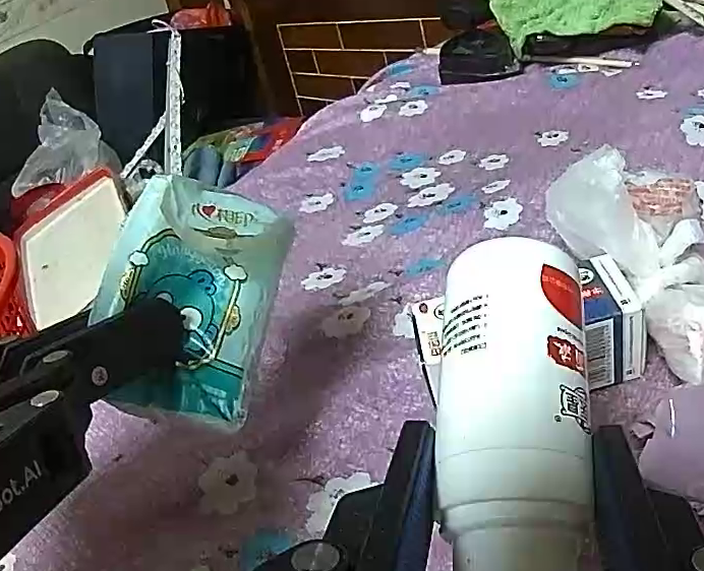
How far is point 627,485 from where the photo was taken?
9.1 centimetres

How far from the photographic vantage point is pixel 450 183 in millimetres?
365

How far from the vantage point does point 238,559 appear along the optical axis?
0.196m

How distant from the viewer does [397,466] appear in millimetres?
105

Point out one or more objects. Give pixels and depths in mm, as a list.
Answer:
- crumpled white plastic bag (621,217): 210 mm
- white bottle (512,380): 107 mm

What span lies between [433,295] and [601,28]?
0.316 meters

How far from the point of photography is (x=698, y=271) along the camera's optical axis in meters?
0.206

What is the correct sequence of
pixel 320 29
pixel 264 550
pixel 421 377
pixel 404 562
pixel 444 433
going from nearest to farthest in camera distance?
pixel 404 562 → pixel 444 433 → pixel 264 550 → pixel 421 377 → pixel 320 29

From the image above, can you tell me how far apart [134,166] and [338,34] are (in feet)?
1.370

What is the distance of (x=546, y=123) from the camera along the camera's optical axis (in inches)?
15.62

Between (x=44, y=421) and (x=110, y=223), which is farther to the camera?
(x=110, y=223)

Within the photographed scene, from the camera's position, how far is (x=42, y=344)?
0.532 ft

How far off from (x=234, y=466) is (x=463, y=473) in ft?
0.490

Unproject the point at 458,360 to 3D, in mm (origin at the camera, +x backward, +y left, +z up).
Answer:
(-116, -20, -14)

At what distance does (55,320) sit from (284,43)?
0.693 metres

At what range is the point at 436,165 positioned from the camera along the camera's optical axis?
387mm

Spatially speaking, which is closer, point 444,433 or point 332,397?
point 444,433

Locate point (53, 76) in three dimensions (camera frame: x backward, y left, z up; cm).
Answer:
(-117.4, 66.0, 42.6)
